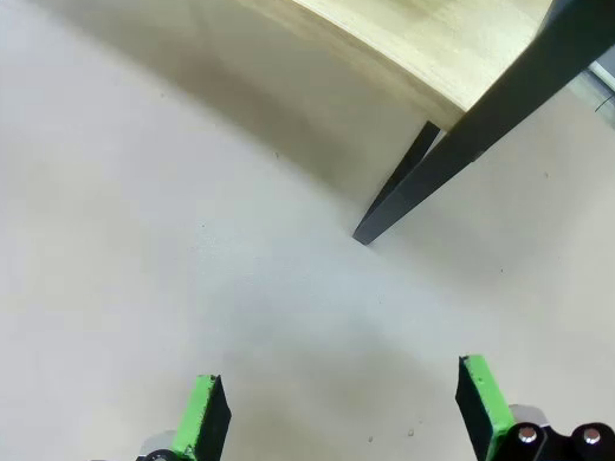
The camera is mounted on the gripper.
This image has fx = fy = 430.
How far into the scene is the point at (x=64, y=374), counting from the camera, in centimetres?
24.4cm
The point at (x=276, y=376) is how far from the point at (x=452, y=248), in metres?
0.130m
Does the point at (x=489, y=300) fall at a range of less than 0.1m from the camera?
Nope
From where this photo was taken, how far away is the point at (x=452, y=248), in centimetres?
25.0cm
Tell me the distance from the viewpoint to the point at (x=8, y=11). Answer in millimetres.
308mm
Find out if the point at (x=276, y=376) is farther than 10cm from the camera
Yep
